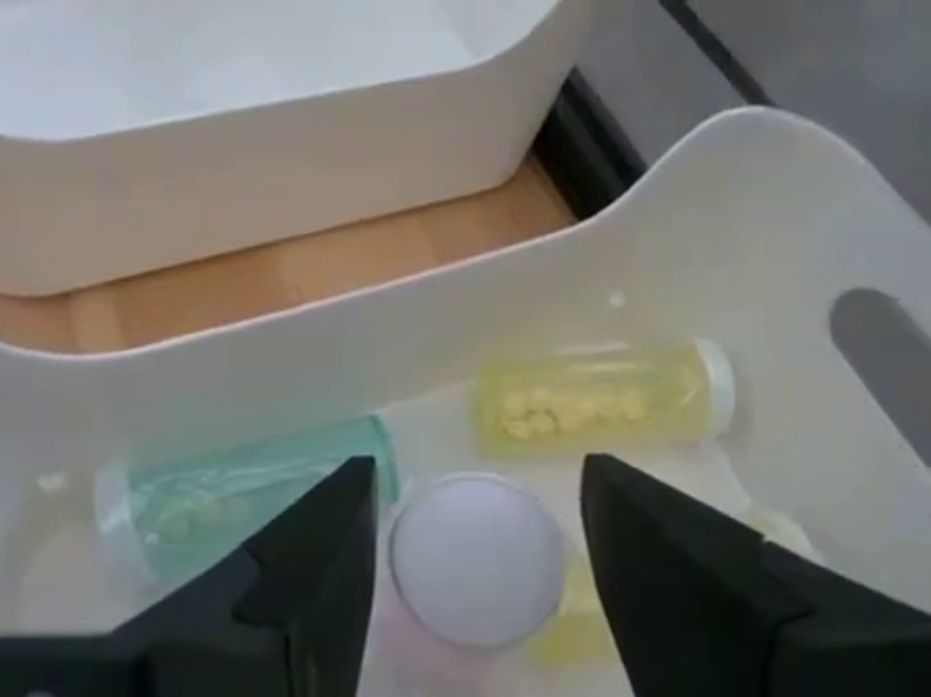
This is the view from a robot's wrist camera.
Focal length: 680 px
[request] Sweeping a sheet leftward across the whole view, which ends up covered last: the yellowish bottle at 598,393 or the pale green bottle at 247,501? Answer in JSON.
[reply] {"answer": "the pale green bottle"}
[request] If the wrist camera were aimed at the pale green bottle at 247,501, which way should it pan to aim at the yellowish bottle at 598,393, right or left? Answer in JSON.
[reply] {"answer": "right"}
